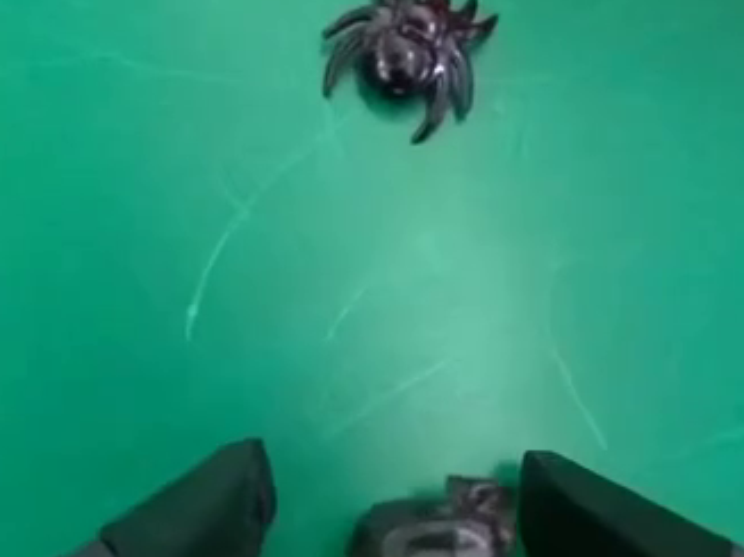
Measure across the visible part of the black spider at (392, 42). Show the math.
True size ≈ 2.5 cm
Endpoints: (339, 15), (475, 85)
Apparent size = sqrt((475 - 339)^2 + (85 - 15)^2) = 153 px
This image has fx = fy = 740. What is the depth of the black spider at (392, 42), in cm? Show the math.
Depth = focal length * true size / apparent size = 740 * 2.5 / 153 = 12.1 cm
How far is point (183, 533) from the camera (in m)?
0.075
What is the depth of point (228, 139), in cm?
11.4
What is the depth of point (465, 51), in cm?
12.1
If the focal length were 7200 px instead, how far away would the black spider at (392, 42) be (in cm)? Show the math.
Depth = focal length * true size / apparent size = 7200 * 2.5 / 153 = 117.6 cm
